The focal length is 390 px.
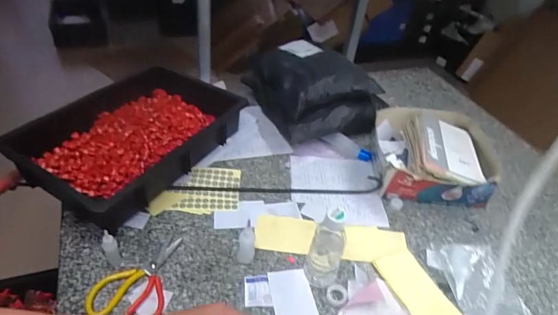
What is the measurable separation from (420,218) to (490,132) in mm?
488

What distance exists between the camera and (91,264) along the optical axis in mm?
681

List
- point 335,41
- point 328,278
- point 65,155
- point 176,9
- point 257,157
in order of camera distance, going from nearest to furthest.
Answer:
point 328,278 → point 65,155 → point 257,157 → point 335,41 → point 176,9

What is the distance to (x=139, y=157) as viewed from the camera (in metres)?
0.830

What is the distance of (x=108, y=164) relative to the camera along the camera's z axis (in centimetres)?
82.1

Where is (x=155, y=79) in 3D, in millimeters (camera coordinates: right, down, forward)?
(-331, -210, 1040)

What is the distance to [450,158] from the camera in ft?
2.888

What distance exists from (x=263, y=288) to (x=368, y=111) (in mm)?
534

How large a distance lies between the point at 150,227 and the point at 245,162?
26.6 cm

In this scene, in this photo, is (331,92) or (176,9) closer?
(331,92)

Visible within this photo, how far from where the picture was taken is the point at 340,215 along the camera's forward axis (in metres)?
0.598

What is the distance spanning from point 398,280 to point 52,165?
2.408 feet

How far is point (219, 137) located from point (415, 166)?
0.449m

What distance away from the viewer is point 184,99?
1019mm

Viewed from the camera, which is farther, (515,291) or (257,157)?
(257,157)

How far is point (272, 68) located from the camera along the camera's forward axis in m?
1.074

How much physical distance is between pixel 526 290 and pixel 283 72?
2.427 ft

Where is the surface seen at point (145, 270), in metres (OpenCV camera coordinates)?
(-0.234, 0.198, 0.679)

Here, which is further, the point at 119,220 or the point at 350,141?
the point at 350,141

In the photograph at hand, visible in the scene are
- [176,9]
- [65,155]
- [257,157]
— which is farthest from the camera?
[176,9]

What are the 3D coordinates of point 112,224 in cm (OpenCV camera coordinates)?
(-31.9, 12.9, 74.1)

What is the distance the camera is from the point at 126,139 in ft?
2.883

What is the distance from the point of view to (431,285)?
70.3 centimetres
